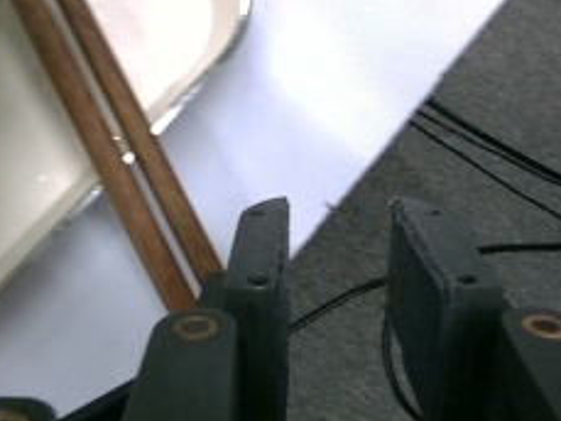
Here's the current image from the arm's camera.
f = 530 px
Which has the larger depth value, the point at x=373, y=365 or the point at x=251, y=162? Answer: point at x=373, y=365
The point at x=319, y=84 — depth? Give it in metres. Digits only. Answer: 0.158
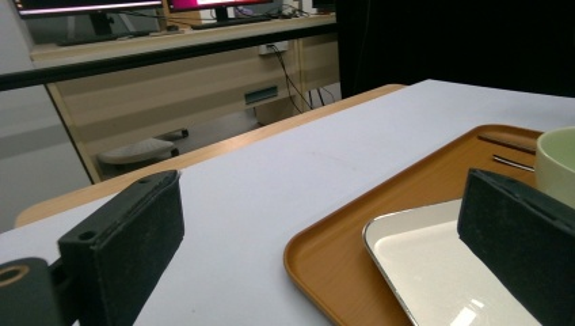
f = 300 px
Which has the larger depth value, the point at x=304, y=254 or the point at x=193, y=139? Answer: point at x=193, y=139
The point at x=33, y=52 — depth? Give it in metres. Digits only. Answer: 1.069
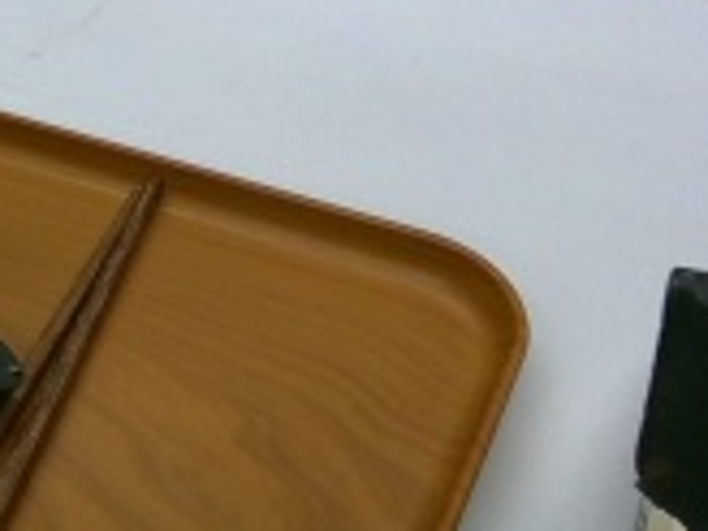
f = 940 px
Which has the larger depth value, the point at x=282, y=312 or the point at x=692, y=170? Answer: point at x=692, y=170
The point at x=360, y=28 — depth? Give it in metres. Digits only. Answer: 0.379
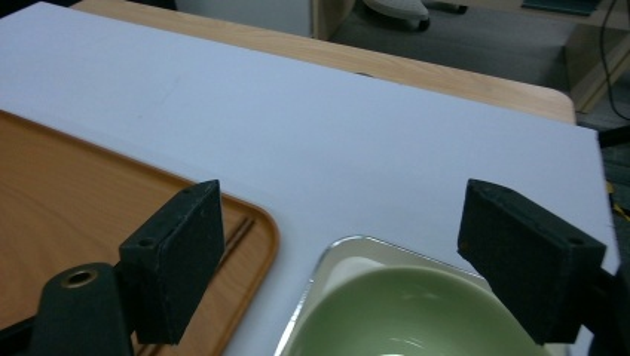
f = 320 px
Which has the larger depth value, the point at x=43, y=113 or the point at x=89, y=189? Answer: point at x=43, y=113
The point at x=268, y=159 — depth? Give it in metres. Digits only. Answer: 0.298
